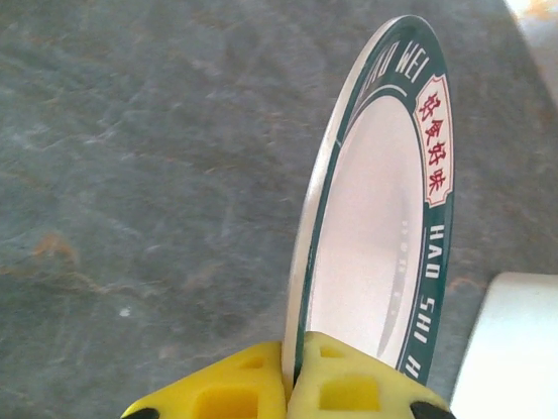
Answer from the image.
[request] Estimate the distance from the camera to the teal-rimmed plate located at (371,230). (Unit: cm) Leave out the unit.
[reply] 17.1
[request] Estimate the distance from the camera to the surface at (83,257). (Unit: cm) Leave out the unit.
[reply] 19.6
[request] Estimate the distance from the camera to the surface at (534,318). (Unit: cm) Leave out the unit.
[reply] 32.9
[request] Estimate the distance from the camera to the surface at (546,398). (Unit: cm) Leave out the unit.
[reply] 29.1
